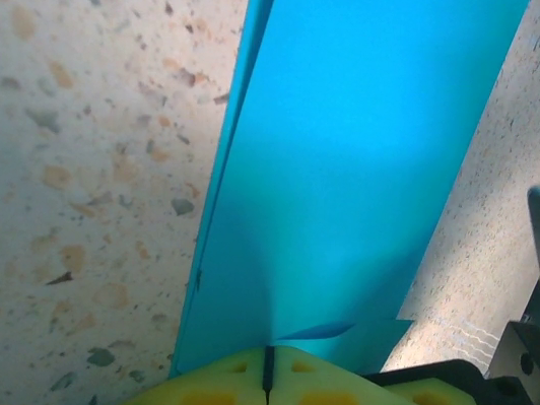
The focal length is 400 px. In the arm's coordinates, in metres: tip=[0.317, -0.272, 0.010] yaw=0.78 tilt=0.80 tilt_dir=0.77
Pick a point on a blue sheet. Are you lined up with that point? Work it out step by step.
Blue sheet: pixel (353, 117)
Where the gripper would land, going straight down: (260, 362)
Offset right in the picture ≈ 0.026 m
Offset up in the picture ≈ 0.055 m
Picture right, in the arm's axes = (cos(yaw), sin(yaw)) = (cos(0.78), sin(0.78)) = (0.711, 0.703)
Picture up, in the arm's axes = (-sin(yaw), cos(yaw)) = (-0.703, 0.711)
Move = offset right · picture right + offset up · picture up = 0.026 · (0.711, 0.703) + 0.055 · (-0.703, 0.711) = (-0.020, 0.057) m
New position = tip + move = (0.317, -0.272) + (-0.020, 0.057) = (0.297, -0.215) m
Length of the move = √((-0.020)² + 0.057²) = 0.060 m
Lined up (within 0.02 m)? 0.060 ≥ 0.02, so no
